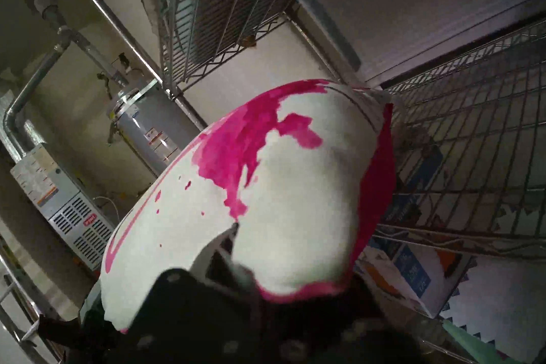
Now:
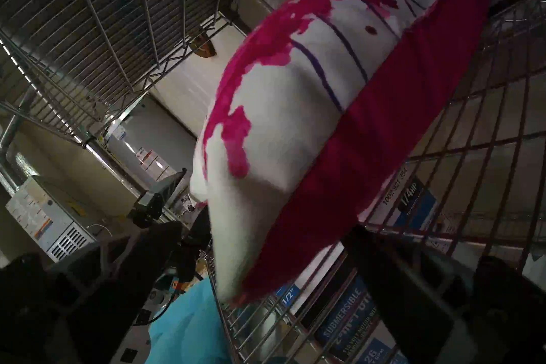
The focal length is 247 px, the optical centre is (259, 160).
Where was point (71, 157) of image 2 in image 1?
[76, 130]
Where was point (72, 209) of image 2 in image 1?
[78, 180]
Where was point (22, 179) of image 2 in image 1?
[29, 146]
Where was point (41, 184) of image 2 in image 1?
[50, 152]
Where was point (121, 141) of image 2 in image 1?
[132, 119]
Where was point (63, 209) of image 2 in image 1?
[70, 179]
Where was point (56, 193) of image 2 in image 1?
[64, 163]
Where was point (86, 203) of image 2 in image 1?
[89, 177]
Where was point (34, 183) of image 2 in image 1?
[43, 151]
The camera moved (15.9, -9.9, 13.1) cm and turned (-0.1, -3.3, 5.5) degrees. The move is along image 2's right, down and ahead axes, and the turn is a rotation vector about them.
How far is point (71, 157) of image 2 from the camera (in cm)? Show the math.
Match in image 1: (76, 130)
Lens distortion: too large to triangulate
Depth ≈ 236.7 cm
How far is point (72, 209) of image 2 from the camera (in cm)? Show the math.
Match in image 1: (78, 180)
Lens distortion: too large to triangulate
Depth ≈ 180.9 cm
